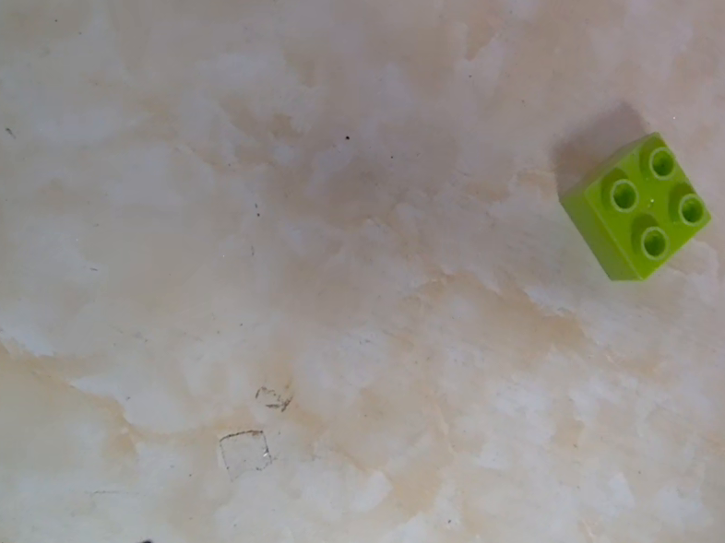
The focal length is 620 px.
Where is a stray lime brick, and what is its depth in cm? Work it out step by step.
Pixel: (635, 207)
Endpoints: (588, 243), (686, 180)
Size in the image = √((686 - 588)² + (243 - 180)²) = 117 px
Actual size ≈ 3.4 cm
Depth = focal length × actual size / size in the image = 620 × 3.4 / 117 = 18.0 cm
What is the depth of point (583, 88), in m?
0.205
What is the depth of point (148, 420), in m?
0.168
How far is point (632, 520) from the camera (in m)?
0.199
